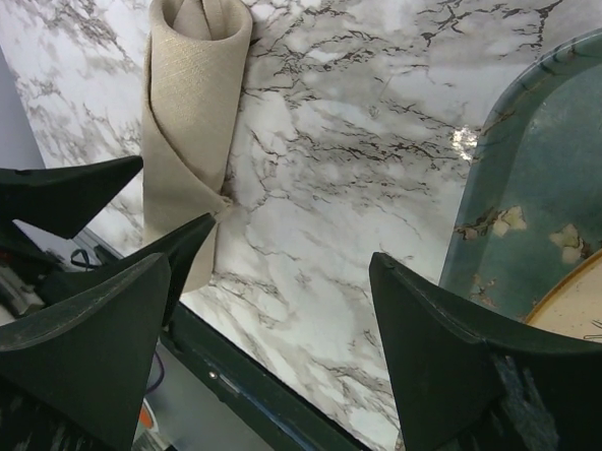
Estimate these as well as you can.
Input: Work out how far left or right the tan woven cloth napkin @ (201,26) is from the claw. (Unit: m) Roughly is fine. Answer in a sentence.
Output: Compared with the fingertips, the tan woven cloth napkin sits off to the side by 0.04 metres left.
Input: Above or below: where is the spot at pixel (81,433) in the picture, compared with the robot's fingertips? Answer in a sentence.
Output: In the picture, the spot at pixel (81,433) is below the robot's fingertips.
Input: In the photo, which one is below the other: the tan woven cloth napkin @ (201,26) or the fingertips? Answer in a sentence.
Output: In the photo, the fingertips are below the tan woven cloth napkin @ (201,26).
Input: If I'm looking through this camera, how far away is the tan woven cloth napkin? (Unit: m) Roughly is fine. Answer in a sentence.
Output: Relative to the camera, the tan woven cloth napkin sits at a depth of 0.22 metres.
